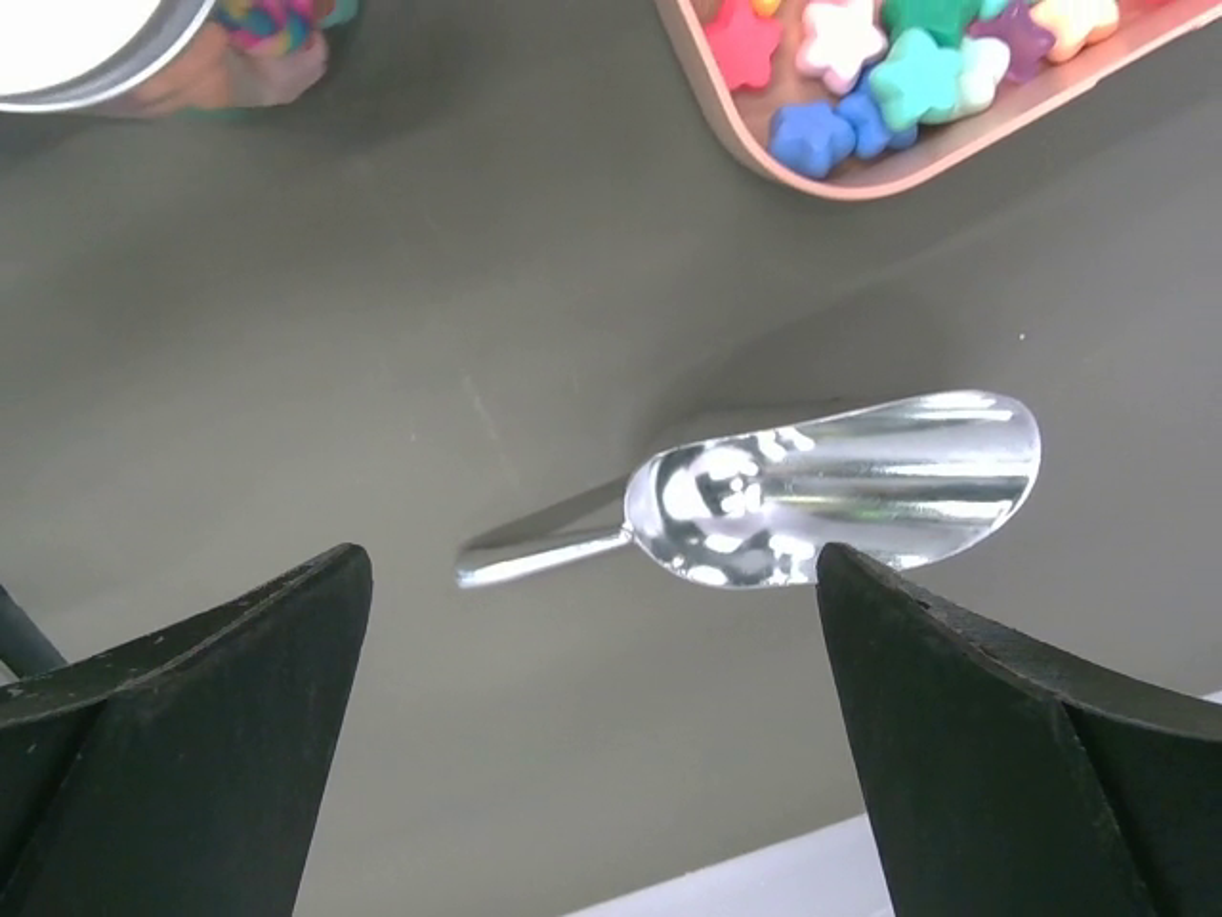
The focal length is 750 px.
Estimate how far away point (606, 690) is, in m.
0.293
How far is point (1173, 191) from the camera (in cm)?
23.1
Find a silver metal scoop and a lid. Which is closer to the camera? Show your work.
Silver metal scoop: at (909, 478), depth: about 20.7 cm
Lid: at (69, 52), depth: about 11.4 cm
Compare the depths: 11.4 < 20.7
Closer to the camera: lid
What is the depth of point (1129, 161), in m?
0.227
